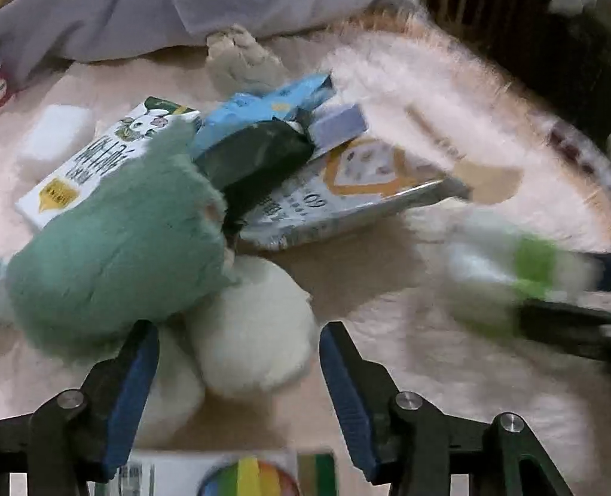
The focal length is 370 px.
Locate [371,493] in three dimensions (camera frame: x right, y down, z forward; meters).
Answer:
(0.031, 0.096, 0.121)

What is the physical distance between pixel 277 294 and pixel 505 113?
0.27 metres

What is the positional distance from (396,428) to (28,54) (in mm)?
418

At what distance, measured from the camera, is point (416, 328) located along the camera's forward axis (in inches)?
6.59

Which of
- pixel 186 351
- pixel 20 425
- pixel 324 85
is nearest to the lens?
pixel 20 425

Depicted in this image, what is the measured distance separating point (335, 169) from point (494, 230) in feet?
0.30

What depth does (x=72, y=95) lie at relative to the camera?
0.26 meters

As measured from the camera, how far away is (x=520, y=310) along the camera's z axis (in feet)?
0.44

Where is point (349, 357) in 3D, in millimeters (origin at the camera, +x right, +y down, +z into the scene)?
(13, 31, 101)

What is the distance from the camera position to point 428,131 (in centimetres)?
25.4

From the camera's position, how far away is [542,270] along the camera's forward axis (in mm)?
137

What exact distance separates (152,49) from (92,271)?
277mm

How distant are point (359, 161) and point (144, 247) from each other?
0.13 metres

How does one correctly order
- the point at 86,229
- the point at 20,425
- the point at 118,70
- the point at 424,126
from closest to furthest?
the point at 20,425 < the point at 86,229 < the point at 424,126 < the point at 118,70

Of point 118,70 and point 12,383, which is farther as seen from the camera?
point 118,70

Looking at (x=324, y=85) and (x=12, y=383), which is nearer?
(x=12, y=383)

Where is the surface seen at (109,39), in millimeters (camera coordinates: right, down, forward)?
(-174, -197, 267)

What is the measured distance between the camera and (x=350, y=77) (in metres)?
0.29

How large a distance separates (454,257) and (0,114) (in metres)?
0.40

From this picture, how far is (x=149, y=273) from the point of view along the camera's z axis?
0.331ft

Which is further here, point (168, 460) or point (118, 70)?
point (118, 70)

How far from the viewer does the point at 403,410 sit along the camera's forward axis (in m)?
0.08

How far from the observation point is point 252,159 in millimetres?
137
